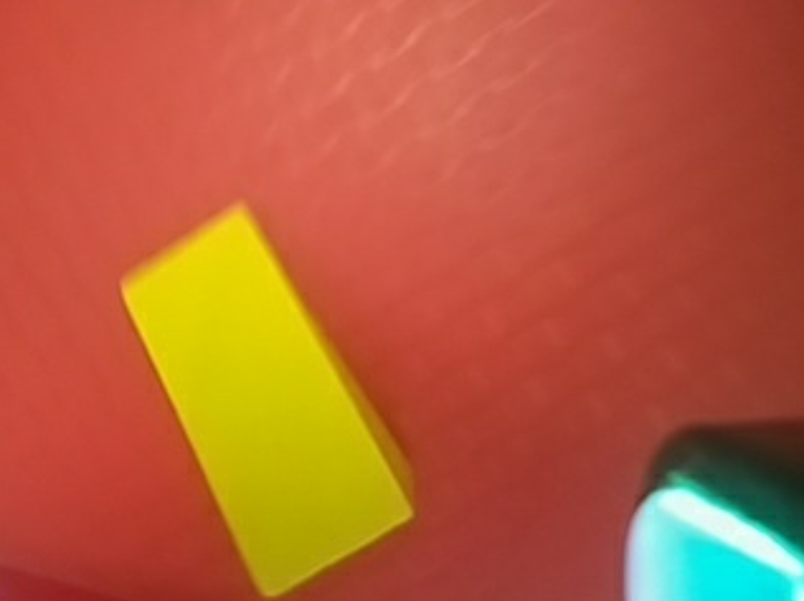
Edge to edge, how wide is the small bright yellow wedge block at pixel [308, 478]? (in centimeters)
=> Approximately 3.0 cm
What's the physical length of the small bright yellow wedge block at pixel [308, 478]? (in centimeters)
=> Approximately 6.4 cm
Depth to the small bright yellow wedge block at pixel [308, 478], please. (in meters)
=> Approximately 0.145 m
